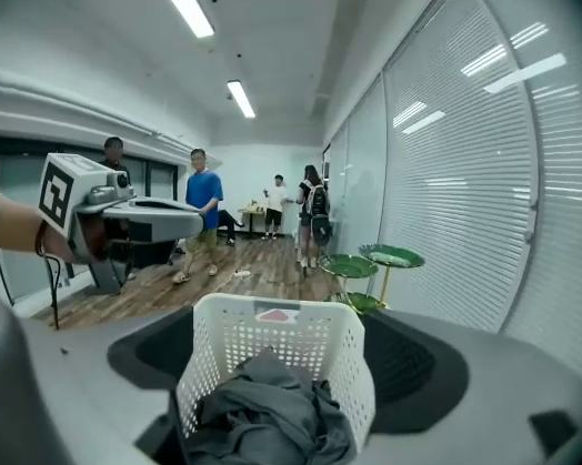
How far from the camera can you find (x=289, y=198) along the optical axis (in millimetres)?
4233

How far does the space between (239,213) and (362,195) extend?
130.30 inches

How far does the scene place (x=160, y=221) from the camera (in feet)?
0.46

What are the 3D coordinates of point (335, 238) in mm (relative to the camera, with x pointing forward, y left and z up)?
(2754, -743, -93)

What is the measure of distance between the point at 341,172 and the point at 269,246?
2317 mm

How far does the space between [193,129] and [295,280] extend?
3822 mm

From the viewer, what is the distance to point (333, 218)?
2.94 meters

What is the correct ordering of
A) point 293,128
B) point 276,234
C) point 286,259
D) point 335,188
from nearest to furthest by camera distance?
1. point 335,188
2. point 286,259
3. point 293,128
4. point 276,234

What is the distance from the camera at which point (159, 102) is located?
1.87 m

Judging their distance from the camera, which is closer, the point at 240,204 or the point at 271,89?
the point at 271,89

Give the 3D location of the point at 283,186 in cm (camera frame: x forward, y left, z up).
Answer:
(410.8, 17.0, 114.2)

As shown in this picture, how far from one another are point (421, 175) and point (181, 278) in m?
2.79

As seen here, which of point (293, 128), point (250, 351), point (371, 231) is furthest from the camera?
point (293, 128)

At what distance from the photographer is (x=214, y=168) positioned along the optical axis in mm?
3946

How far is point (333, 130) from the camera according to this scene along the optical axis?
9.276 ft

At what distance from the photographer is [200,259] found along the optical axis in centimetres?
283.6

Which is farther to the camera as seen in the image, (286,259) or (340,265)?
(286,259)

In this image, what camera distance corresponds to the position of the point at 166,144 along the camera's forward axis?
2.15 m

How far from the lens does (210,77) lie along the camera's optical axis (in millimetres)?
2069

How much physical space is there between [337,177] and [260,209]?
2.18m

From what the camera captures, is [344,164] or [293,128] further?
[293,128]

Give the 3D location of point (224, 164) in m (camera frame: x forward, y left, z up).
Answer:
(3.938, 1.692, 1.768)

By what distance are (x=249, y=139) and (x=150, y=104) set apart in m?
2.42
